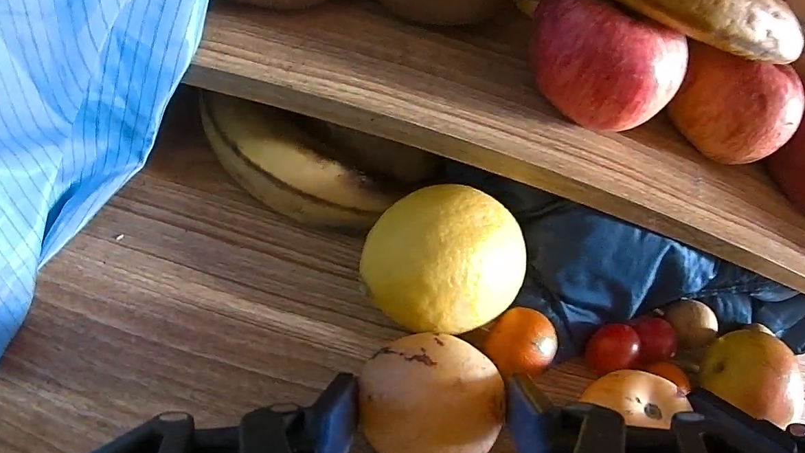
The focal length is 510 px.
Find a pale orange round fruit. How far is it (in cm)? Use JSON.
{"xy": [431, 412], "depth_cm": 13.0}
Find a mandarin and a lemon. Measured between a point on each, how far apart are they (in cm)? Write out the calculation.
Mandarin: at (520, 340), depth ≈ 18.9 cm
Lemon: at (445, 258), depth ≈ 17.5 cm
Offset in the image plane ≈ 4.3 cm
Depth offset = 18.9 - 17.5 = 1.4 cm
Total distance = √(offset in the image plane² + depth offset²) = √(4.3² + 1.4²) = 4.5 cm
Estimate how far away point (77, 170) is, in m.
0.175
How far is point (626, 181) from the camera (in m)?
0.192
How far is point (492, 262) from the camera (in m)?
0.181
